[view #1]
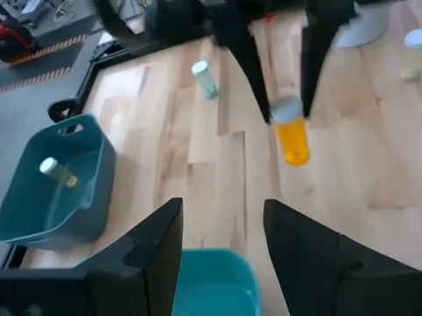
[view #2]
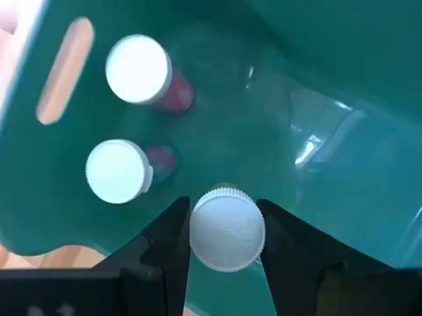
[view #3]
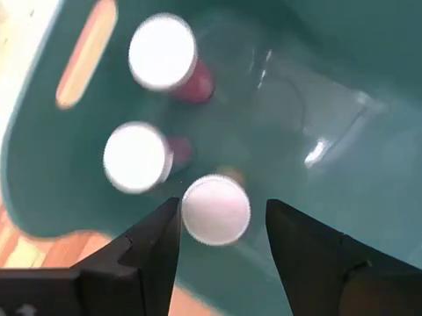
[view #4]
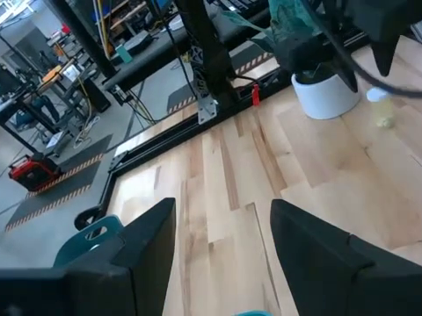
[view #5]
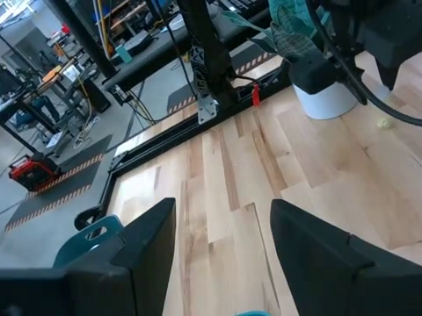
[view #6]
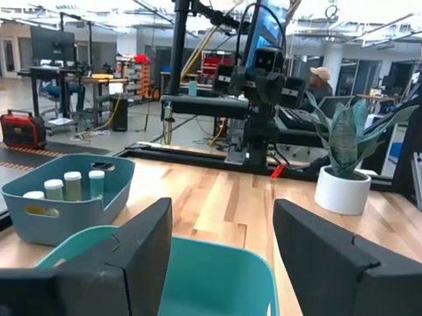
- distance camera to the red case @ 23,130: 281.1 cm
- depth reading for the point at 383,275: 5.5 cm
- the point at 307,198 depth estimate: 50.1 cm
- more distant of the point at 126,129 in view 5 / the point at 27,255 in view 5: the point at 126,129 in view 5
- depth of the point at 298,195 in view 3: 16.4 cm
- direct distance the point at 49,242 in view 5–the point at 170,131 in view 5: 226.0 cm
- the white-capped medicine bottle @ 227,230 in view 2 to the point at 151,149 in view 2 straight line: 7.7 cm
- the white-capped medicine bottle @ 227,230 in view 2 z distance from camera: 9.7 cm
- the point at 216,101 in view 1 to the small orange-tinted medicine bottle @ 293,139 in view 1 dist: 25.9 cm
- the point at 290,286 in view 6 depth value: 31.2 cm
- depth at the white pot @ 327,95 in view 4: 46.8 cm
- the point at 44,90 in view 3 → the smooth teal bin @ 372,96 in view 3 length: 15.6 cm
